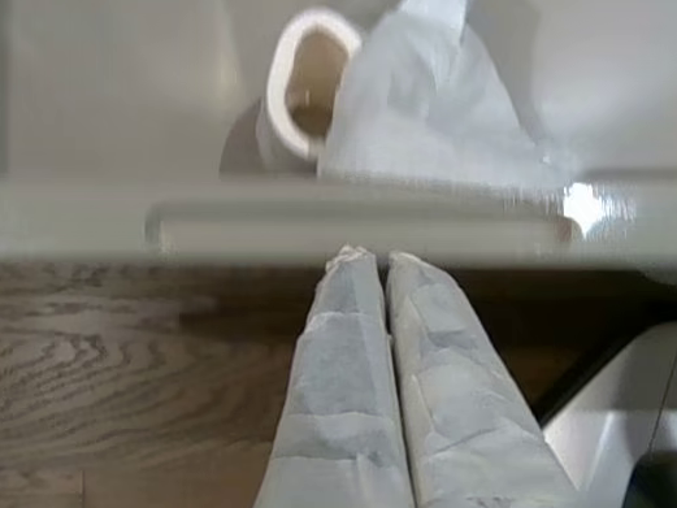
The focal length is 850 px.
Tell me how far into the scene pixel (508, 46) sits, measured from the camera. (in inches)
Close to 17.9 inches.

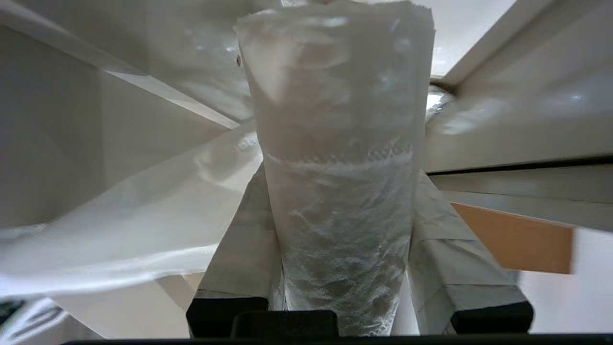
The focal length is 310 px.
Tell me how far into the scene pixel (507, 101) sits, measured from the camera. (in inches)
Close to 13.8 inches.

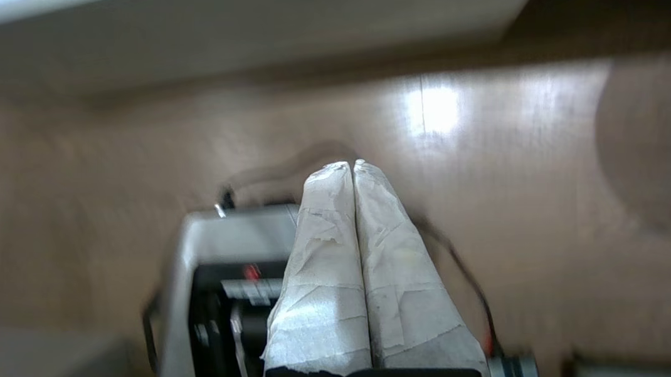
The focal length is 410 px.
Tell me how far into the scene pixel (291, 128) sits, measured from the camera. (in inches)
Close to 38.2 inches.

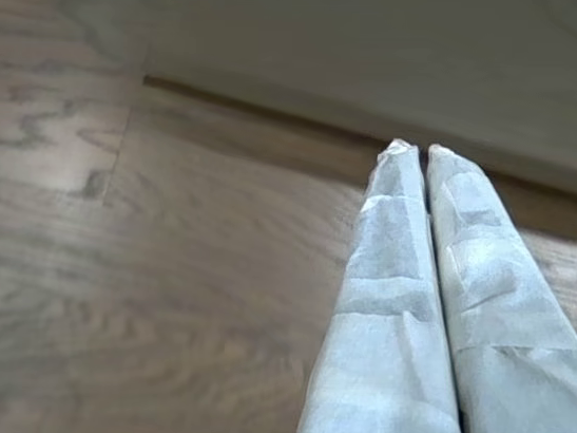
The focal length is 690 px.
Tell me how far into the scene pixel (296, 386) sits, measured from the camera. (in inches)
Close to 33.8 inches.

